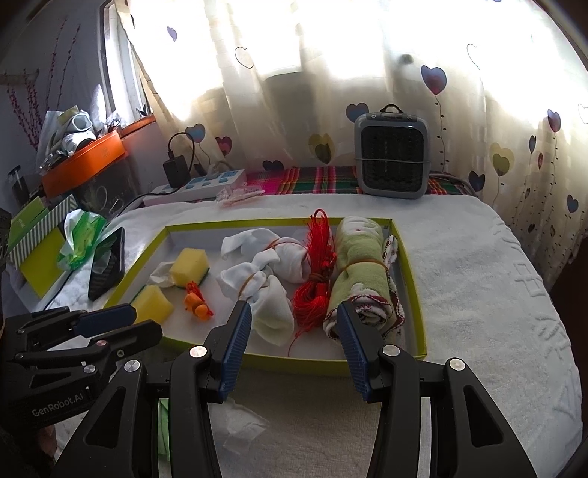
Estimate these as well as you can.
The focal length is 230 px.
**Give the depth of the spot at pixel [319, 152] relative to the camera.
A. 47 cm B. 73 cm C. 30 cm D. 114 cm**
A

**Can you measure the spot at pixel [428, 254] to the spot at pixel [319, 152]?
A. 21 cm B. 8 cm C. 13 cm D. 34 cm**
D

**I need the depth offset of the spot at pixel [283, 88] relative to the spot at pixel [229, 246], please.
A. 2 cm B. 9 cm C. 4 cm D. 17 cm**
D

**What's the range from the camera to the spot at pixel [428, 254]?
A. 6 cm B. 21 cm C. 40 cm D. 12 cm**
B

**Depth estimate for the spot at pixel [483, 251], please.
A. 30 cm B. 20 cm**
B

